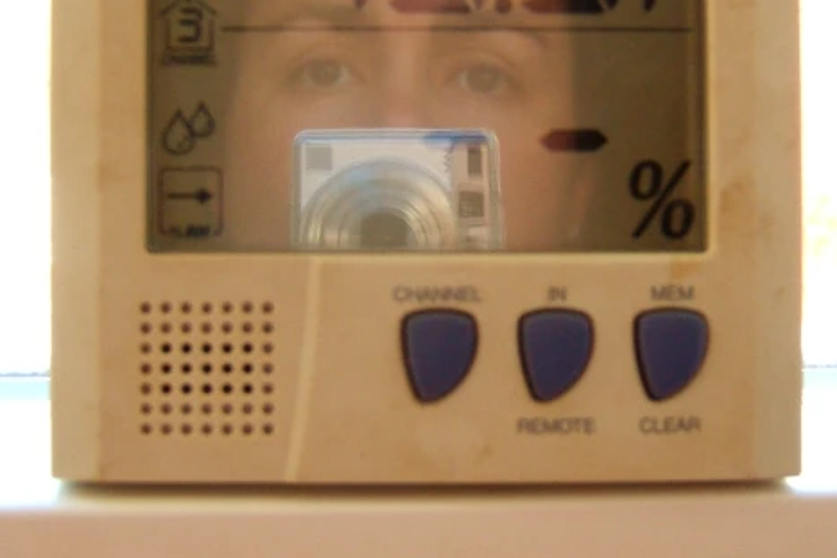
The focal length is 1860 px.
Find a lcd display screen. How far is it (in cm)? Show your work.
Location: (423, 31)
Edge pixels: (149, 26), (703, 31)
Size in pixels = √((703 − 149)² + (31 − 26)²) = 554 px
Actual size ≈ 7.2 cm
Depth = focal length × actual size ÷ size in pixels = 1860 × 7.2 ÷ 554 = 24.2 cm
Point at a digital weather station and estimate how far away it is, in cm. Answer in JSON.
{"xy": [425, 78], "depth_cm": 24.2}
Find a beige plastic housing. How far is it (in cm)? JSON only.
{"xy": [339, 316], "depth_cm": 23.0}
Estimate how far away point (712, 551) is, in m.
0.224
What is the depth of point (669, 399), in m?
0.230
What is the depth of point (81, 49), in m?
0.235
